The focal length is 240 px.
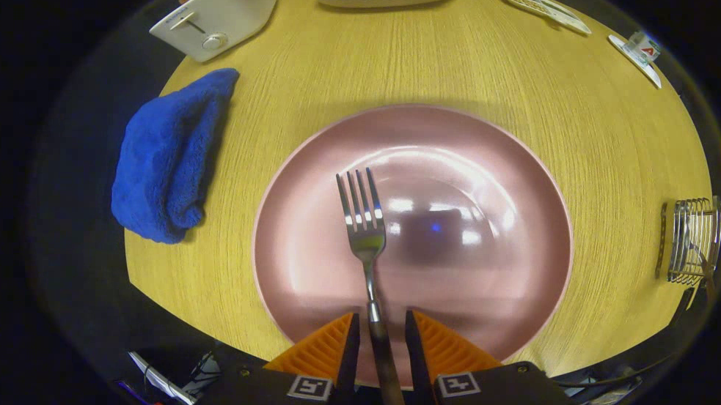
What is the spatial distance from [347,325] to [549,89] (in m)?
0.27

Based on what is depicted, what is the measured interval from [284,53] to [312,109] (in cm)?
11.4

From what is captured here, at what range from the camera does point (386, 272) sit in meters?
0.14

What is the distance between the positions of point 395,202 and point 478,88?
12.9 cm

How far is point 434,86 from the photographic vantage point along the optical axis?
163 millimetres

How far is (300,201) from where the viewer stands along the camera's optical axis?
0.506 ft

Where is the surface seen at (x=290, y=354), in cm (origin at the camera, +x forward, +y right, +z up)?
(8.4, -3.4, -7.7)

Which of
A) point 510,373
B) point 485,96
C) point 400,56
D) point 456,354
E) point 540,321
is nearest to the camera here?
point 510,373

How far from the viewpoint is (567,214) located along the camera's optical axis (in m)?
0.10

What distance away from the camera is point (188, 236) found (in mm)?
194

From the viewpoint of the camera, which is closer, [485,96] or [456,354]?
[456,354]

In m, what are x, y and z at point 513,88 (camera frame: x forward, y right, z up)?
(0.150, 0.123, 0.115)

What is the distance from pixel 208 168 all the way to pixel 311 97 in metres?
0.12

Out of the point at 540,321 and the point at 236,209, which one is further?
the point at 236,209

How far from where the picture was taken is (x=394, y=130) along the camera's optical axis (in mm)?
145

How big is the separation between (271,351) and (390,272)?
0.444 feet

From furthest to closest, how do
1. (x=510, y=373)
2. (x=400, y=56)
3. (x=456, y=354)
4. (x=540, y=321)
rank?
(x=400, y=56)
(x=540, y=321)
(x=456, y=354)
(x=510, y=373)

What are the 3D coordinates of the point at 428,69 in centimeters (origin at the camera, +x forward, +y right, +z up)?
(16.7, 5.3, 13.0)

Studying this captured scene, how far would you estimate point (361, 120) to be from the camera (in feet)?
0.46

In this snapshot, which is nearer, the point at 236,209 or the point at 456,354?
the point at 456,354

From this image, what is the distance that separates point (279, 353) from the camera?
0.15 meters

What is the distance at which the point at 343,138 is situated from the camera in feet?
0.48

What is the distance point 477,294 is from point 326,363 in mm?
102
